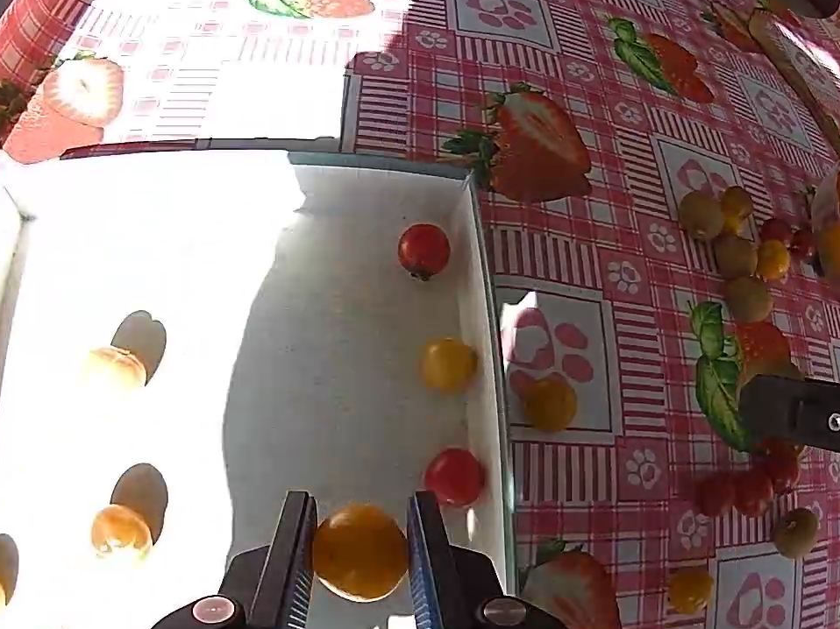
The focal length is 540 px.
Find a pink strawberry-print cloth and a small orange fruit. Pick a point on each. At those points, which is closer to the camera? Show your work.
Pink strawberry-print cloth: pixel (601, 279), depth ≈ 23.9 cm
Small orange fruit: pixel (358, 547), depth ≈ 11.1 cm
Depths: 11.1 < 23.9
Answer: small orange fruit
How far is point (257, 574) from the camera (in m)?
0.09
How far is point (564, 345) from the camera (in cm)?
22.6
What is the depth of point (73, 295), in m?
0.21
